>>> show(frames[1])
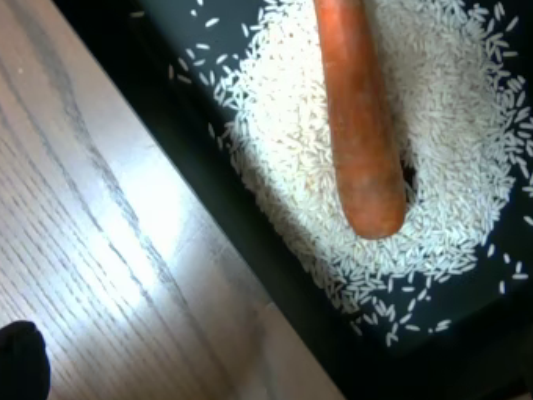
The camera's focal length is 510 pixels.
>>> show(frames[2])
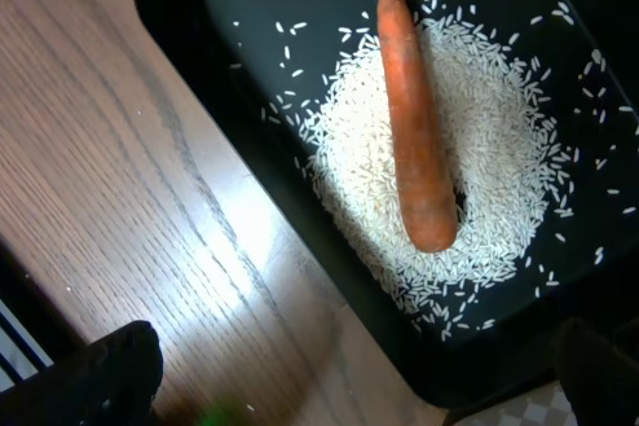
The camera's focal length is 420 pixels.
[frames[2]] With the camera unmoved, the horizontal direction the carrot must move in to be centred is left.
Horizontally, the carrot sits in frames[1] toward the right.
